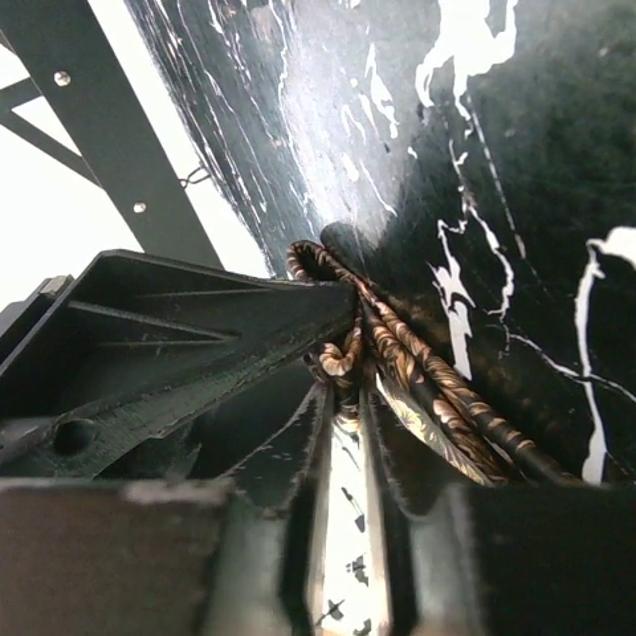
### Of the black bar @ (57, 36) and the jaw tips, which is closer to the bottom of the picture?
the jaw tips

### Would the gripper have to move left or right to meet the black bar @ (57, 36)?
left

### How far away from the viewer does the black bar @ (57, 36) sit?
30.0 centimetres

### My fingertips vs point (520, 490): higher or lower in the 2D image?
higher

